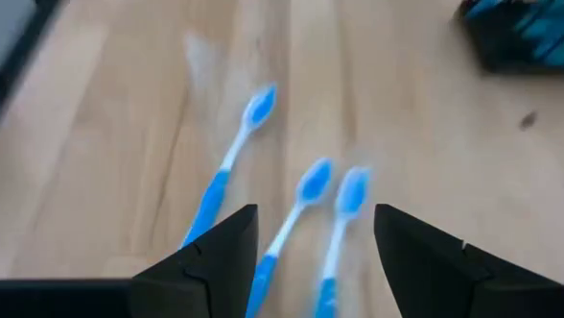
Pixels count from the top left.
**camera to pixel column 74, row 273 distance pls
No need to be exact. Use a full sentence.**
The estimated depth of pixel column 74, row 273 from the camera is 16 centimetres.

**Please estimate how far pixel column 442, row 45 lies from pixel column 74, row 273. No need to be exact. Reply in plain English.**
Straight-line distance, pixel column 442, row 45 to pixel column 74, row 273: 31 centimetres.

**Please determine how far apart pixel column 499, row 163 and pixel column 493, row 224 are. No need to be exact. Use a full sentence.**
The distance of pixel column 499, row 163 from pixel column 493, row 224 is about 5 centimetres.

**Depth to pixel column 493, row 224, please. No need to be exact. Tell me briefly.**
The scene depth at pixel column 493, row 224 is 19 centimetres.

